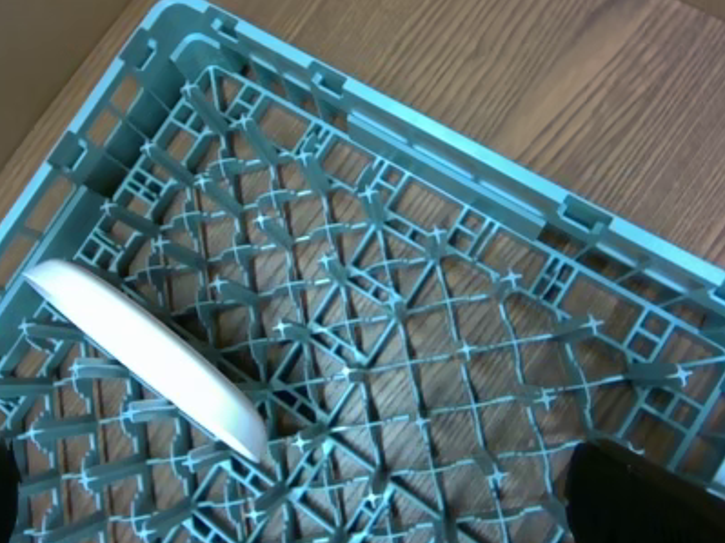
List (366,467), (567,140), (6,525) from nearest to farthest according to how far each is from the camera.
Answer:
(6,525)
(366,467)
(567,140)

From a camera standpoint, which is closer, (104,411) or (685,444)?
(685,444)

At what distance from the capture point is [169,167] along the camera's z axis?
48.2 centimetres

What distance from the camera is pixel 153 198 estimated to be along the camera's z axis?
19.23 inches

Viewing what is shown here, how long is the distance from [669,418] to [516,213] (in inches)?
6.68

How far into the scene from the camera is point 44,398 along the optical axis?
0.47m

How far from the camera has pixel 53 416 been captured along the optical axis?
468 mm

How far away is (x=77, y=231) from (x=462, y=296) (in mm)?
316

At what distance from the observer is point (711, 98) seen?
47.2 cm

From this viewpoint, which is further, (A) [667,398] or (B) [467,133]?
(B) [467,133]

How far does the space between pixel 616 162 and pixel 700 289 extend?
0.437 ft

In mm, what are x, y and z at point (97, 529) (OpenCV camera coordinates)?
(-210, 205, 449)

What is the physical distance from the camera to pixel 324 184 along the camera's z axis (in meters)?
0.48

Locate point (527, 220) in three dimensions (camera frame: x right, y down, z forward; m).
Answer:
(0.112, -0.035, 0.420)

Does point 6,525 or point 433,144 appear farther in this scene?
point 433,144

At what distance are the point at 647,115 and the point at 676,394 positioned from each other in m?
0.21

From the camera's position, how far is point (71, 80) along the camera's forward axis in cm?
52.8

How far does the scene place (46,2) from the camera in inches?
18.14

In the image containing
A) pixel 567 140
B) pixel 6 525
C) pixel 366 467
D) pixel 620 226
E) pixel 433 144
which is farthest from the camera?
pixel 567 140

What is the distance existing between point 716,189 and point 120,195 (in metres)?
0.47

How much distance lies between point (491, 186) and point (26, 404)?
0.41 meters

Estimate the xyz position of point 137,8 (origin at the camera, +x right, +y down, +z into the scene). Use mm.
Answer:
(-216, -253, 535)

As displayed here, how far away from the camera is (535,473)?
0.43 m
